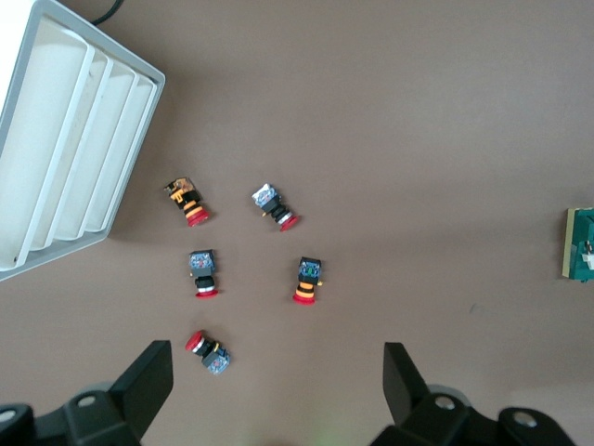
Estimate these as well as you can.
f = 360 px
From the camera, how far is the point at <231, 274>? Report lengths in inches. 24.4
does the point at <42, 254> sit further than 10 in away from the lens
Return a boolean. True
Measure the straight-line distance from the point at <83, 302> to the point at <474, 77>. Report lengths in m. 0.756
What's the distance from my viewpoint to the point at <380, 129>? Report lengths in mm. 581
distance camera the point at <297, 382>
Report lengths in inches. 26.0
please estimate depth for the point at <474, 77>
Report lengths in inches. 22.4
